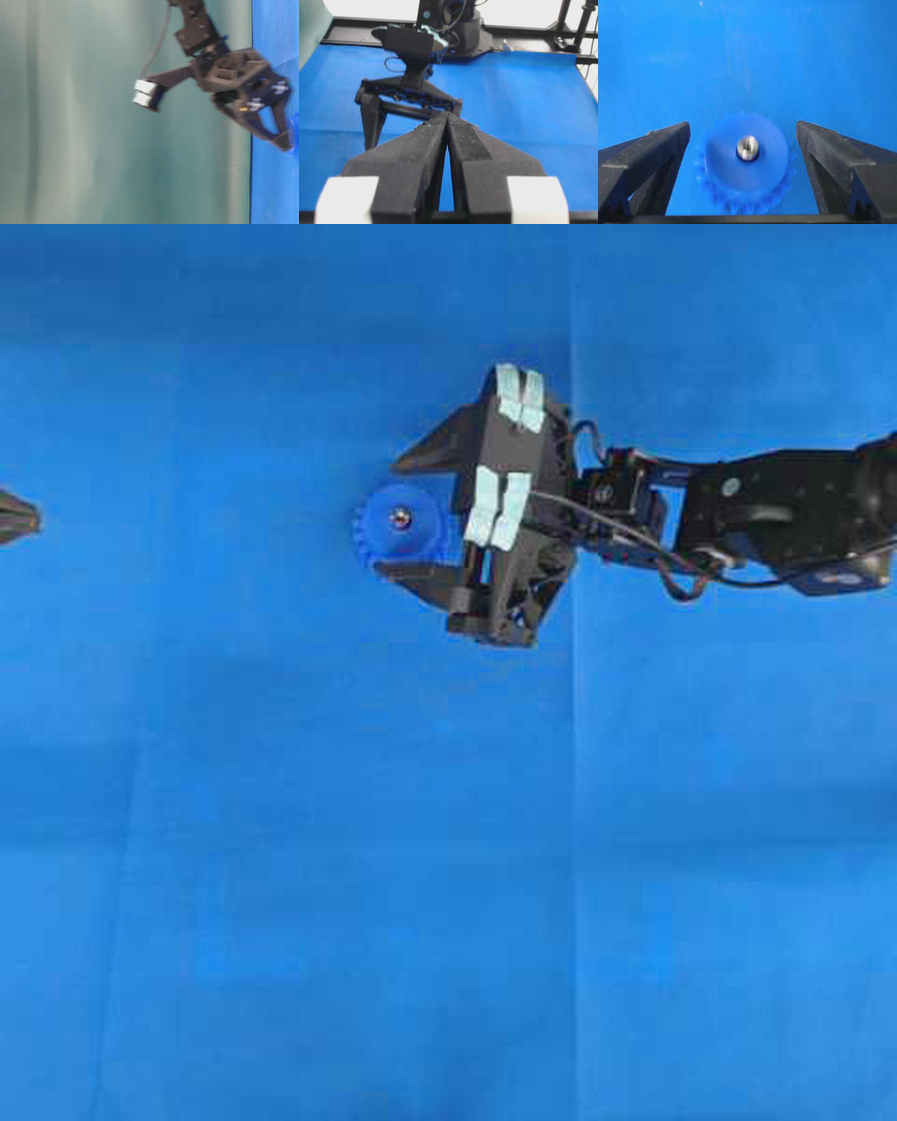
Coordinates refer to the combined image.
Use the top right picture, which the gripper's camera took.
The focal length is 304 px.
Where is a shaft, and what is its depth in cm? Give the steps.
Position in the image: (747, 147)
Edge pixels: (747, 135), (747, 161)
Apparent size = 161 − 135 = 26 px
Actual size ≈ 1.5 cm
Distance from the camera = focal length × actual size ÷ apparent size = 304 × 1.5 ÷ 26 = 17.5 cm
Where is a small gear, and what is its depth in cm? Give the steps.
Position in the image: (745, 161)
Edge pixels: (717, 124), (772, 207)
Apparent size = √((772 − 717)² + (207 − 124)²) = 100 px
Actual size ≈ 6.0 cm
Distance from the camera = focal length × actual size ÷ apparent size = 304 × 6.0 ÷ 100 = 18.2 cm
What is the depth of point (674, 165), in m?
0.13
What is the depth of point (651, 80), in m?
0.24
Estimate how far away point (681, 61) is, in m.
0.25
